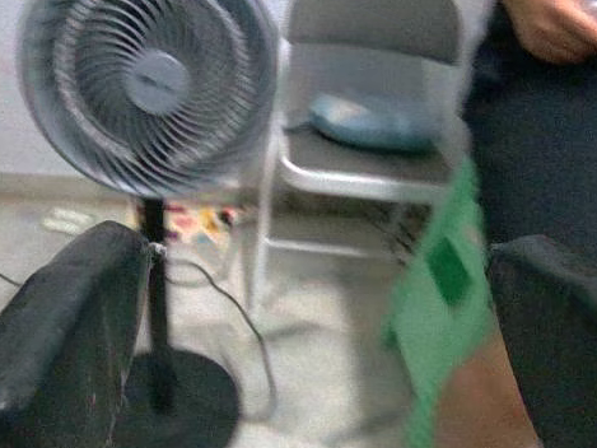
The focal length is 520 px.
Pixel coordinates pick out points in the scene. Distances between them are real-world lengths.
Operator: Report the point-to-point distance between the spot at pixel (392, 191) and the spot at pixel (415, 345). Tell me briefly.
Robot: Estimated: 11.5 in.
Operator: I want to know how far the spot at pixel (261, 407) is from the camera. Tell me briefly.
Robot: About 37.8 in from the camera.
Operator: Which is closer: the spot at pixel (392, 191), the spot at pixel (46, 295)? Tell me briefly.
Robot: The spot at pixel (46, 295).
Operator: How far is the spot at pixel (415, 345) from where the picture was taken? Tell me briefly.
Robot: Depth: 38.2 in.
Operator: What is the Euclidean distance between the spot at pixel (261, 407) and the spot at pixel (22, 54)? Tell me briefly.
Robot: Best guess: 28.7 in.
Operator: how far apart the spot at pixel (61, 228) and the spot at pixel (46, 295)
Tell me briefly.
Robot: Around 53.6 in.
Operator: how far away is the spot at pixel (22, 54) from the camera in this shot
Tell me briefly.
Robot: It's roughly 18.2 in from the lens.
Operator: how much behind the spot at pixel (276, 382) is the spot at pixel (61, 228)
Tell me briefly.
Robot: Around 11.4 in deeper.
